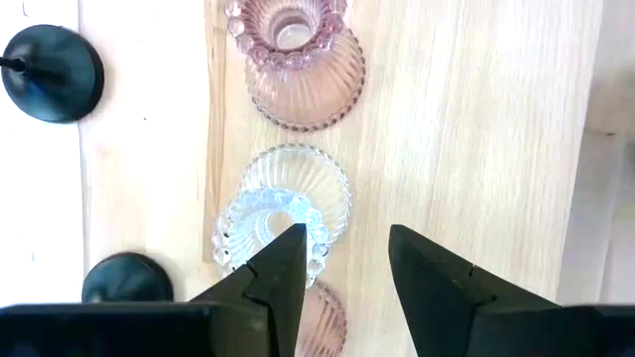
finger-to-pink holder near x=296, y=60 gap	0.061m
